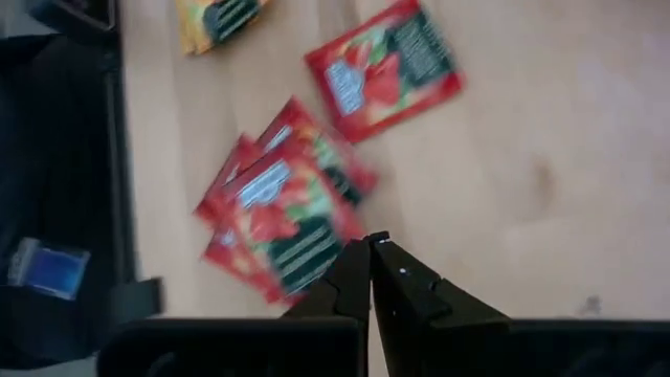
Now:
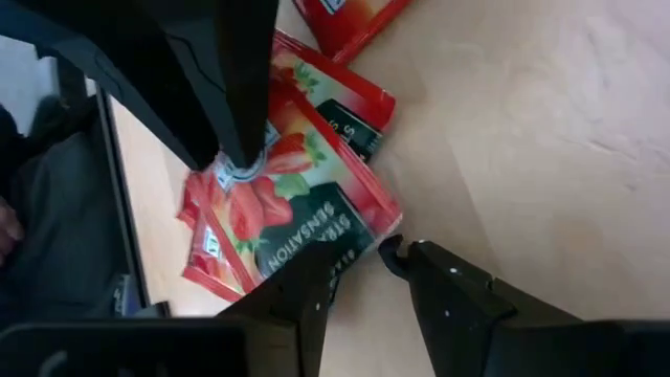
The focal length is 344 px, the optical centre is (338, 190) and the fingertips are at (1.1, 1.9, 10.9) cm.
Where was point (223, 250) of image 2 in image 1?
[240, 245]
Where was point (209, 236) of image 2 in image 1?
[229, 234]
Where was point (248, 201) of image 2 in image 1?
[265, 217]
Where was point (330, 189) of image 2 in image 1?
[323, 219]
